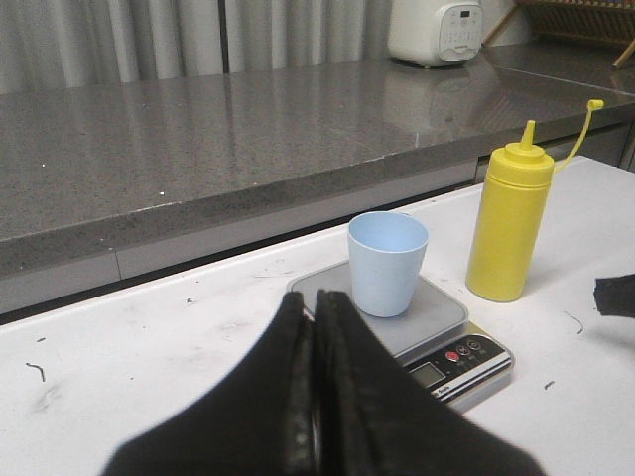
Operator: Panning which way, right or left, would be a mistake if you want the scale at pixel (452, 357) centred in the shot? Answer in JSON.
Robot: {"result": "left"}
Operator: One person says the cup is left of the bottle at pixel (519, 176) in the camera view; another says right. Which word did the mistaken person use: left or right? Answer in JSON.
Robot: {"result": "right"}
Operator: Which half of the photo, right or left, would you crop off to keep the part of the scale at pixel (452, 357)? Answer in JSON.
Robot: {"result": "left"}
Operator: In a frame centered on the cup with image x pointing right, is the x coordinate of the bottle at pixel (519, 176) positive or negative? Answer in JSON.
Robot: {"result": "positive"}
